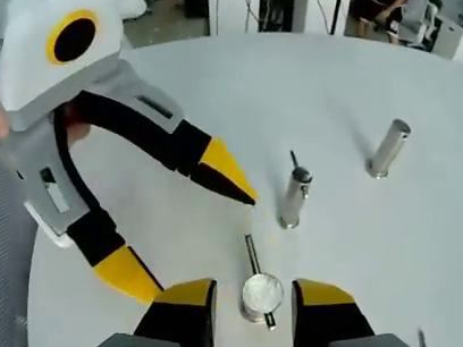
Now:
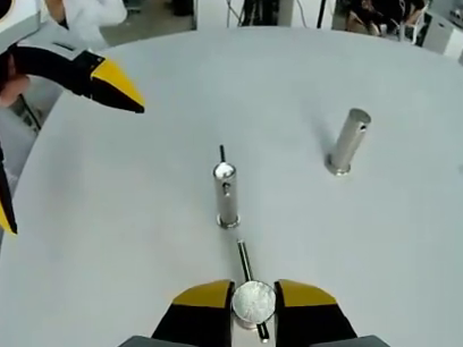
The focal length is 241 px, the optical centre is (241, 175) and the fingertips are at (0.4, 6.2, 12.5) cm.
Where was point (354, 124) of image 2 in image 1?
[396, 133]
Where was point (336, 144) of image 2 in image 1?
[377, 151]
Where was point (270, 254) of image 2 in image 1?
[314, 255]
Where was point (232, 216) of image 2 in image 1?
[293, 217]
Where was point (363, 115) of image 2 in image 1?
[404, 125]
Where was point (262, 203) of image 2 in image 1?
[314, 205]
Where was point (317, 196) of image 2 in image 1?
[361, 199]
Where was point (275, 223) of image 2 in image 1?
[326, 224]
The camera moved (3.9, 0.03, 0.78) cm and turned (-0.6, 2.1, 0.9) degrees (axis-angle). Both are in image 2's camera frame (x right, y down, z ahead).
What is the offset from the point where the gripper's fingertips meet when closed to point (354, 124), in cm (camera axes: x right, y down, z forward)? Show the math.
Match in image 1: (396, 133)
Lens distortion: too large to triangulate
Depth by eye ≈ 17.6 cm
Right of the camera ≈ 9.1 cm
Down from the camera ≈ -4.1 cm
From the fingertips = (right, down, depth) - fingertips = (9.1, -4.1, 17.6) - (0.4, 6.2, 12.5) = (8.7, -10.3, 5.1) cm
Is that point where the fingertips would close? no
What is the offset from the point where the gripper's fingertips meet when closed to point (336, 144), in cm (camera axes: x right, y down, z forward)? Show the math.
Match in image 1: (377, 151)
Lens distortion: too large to triangulate
Depth by eye ≈ 20.6 cm
Right of the camera ≈ 8.6 cm
Down from the camera ≈ -2.8 cm
From the fingertips = (right, down, depth) - fingertips = (8.6, -2.8, 20.6) - (0.4, 6.2, 12.5) = (8.2, -9.0, 8.1) cm
Is that point where the fingertips would close? no
